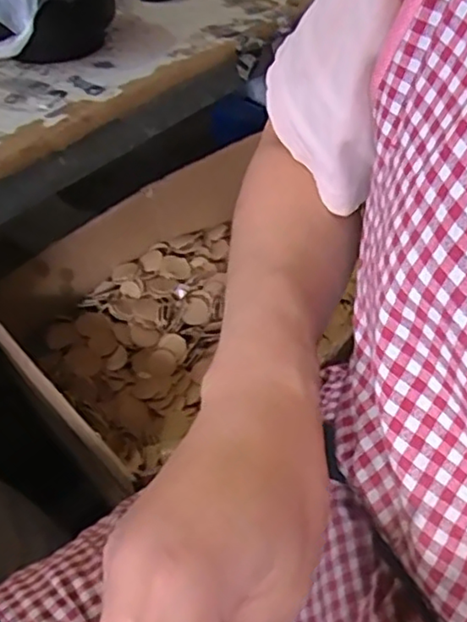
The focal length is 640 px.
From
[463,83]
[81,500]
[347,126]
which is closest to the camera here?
[463,83]

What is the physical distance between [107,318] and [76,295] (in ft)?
0.14

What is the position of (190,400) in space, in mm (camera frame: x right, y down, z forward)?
(-44, 92, 669)

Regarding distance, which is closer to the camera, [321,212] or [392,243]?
[392,243]

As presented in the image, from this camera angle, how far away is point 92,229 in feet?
2.34

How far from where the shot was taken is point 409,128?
239 mm

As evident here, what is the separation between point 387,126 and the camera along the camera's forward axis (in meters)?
0.27

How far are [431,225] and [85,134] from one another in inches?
16.21

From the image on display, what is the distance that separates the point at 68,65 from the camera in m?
0.63

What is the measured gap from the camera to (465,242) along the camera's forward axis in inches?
7.90

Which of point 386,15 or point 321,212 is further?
point 321,212

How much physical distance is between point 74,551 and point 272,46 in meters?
0.58

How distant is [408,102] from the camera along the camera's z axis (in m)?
0.25

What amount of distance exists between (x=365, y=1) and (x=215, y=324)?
488mm

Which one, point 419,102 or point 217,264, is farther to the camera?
point 217,264

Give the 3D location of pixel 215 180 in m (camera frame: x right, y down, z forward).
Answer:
(-0.023, -0.169, 0.820)

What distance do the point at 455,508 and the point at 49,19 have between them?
1.825 ft

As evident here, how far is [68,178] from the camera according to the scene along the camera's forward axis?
56.1 centimetres

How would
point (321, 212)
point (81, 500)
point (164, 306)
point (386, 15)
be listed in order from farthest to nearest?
1. point (81, 500)
2. point (164, 306)
3. point (321, 212)
4. point (386, 15)

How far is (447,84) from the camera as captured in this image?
222mm

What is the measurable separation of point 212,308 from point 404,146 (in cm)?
51.2

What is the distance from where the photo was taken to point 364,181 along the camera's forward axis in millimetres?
355

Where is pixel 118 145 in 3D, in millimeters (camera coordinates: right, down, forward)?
(-109, -156, 597)
